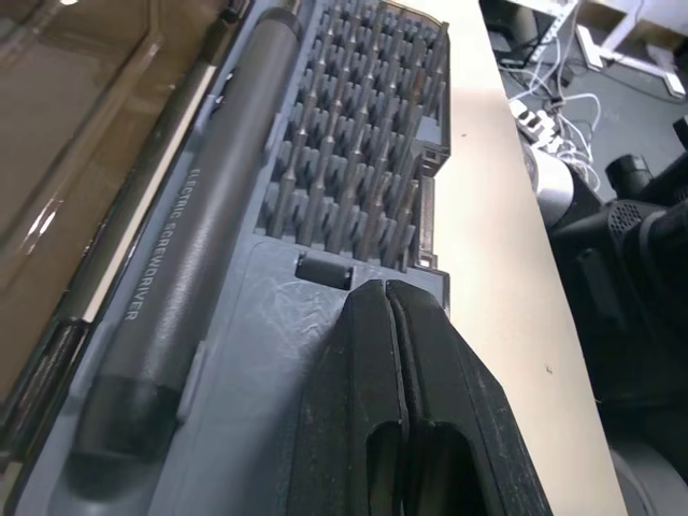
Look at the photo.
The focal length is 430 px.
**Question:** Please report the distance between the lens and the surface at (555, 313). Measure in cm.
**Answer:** 14.5

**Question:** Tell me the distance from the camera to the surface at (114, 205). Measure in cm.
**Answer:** 10.9

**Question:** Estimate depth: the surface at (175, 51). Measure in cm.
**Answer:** 14.4

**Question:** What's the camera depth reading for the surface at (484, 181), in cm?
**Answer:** 16.6

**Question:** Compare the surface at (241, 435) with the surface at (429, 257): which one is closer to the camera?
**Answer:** surface at (241, 435)

